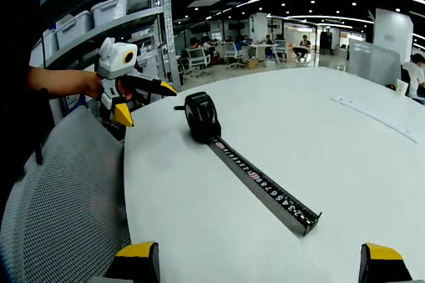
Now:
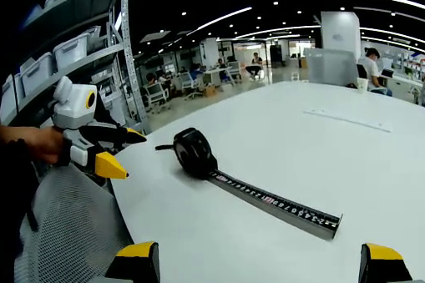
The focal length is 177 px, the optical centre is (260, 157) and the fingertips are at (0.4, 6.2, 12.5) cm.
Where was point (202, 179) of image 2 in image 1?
[203, 143]
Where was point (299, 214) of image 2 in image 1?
[277, 199]
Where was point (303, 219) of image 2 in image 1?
[279, 206]
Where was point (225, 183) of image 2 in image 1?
[221, 150]
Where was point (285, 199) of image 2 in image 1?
[270, 179]
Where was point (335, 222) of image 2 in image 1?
[311, 218]
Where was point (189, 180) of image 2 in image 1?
[191, 142]
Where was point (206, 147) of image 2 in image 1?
[211, 112]
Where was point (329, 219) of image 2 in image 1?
[306, 214]
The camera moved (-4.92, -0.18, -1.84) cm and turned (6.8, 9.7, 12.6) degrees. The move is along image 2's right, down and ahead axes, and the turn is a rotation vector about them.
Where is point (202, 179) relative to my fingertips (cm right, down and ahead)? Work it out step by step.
In image 1: (203, 143)
Lens distortion: small
Without the rotation = (203, 143) rotated by (-6.8, -9.7, -12.6) degrees = (168, 181)
Disparity in x = 168 - 202 = -34 px
Pixels from centre = 168 - 260 = -92 px
Depth = (focal length * move right - pixels from centre * move ahead) / disparity = (177 * (-4.92) - (-92) * (-1.84)) / (-34) = (-870.84 - 169.28) / (-34) = -1040.12 / (-34) = 30.6 cm
Right of the camera ~ -10.6 cm
Down from the camera ~ 4.0 cm
Offset = (right, down, depth) - fingertips = (-10.6, 4.0, 30.6) - (0.4, 6.2, 12.5) = (-11.0, -2.2, 18.1) cm
Between the fingers? no
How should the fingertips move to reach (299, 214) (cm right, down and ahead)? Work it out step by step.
In image 1: (277, 199)
Lens distortion: small
Without the rotation = (277, 199) rotated by (-6.8, -9.7, -12.6) degrees = (259, 220)
Disparity in x = 259 - 299 = -40 px
Pixels from centre = 259 - 260 = -1 px
Depth = (focal length * move right - pixels from centre * move ahead) / disparity = (177 * (-4.92) - (-1) * (-1.84)) / (-40) = (-870.84 - 1.84) / (-40) = -872.68 / (-40) = 21.8 cm
Right of the camera ~ 5.0 cm
Down from the camera ~ 7.4 cm
Offset = (right, down, depth) - fingertips = (5.0, 7.4, 21.8) - (0.4, 6.2, 12.5) = (4.6, 1.2, 9.3) cm
Between the fingers? no
